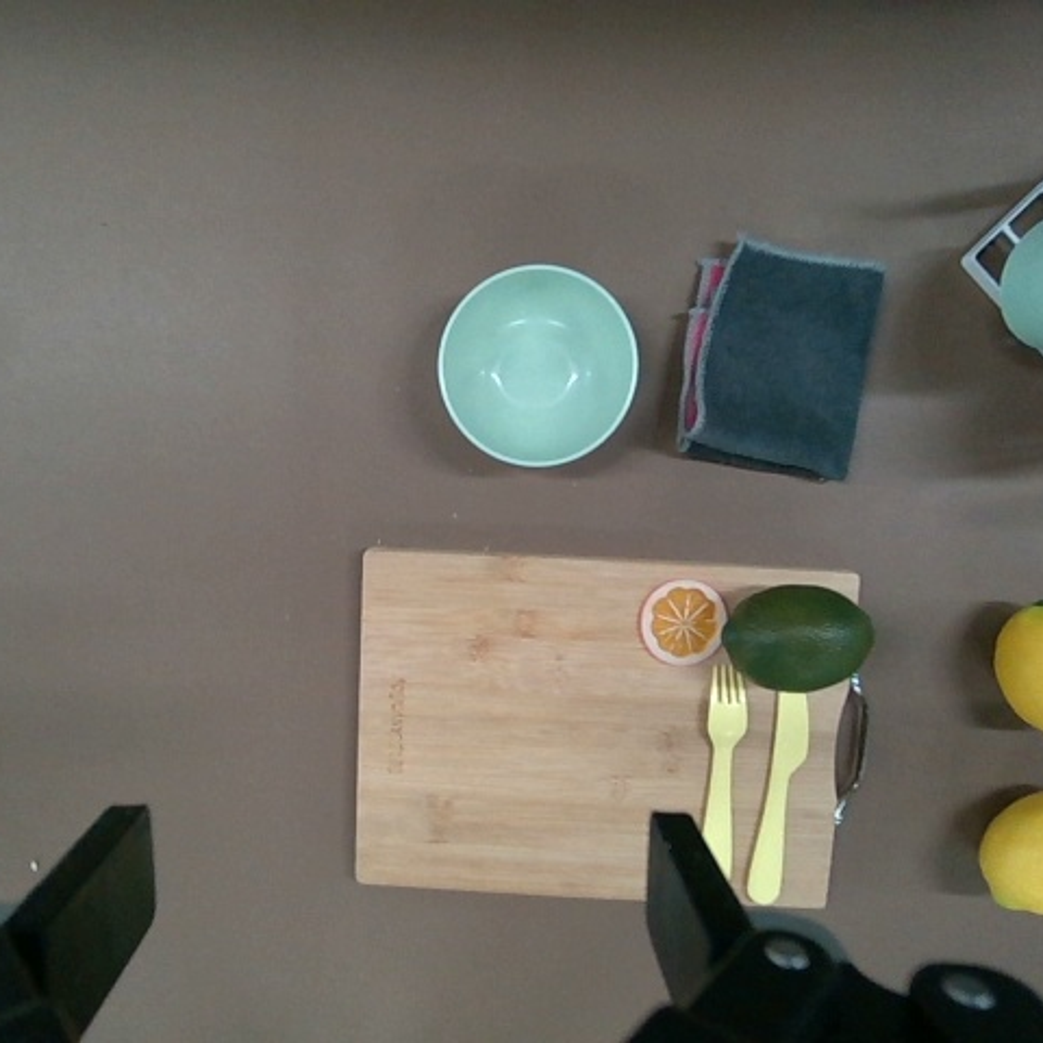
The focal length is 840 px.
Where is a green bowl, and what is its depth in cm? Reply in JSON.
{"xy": [535, 366], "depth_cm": 54.8}
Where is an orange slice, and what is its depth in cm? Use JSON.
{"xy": [681, 622], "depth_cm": 55.6}
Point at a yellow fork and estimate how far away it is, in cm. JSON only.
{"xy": [722, 763], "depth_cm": 56.7}
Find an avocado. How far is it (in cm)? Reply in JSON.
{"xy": [800, 639], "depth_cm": 49.9}
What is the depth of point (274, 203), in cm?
55.6
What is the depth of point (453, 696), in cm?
57.3
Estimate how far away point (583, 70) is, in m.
0.539
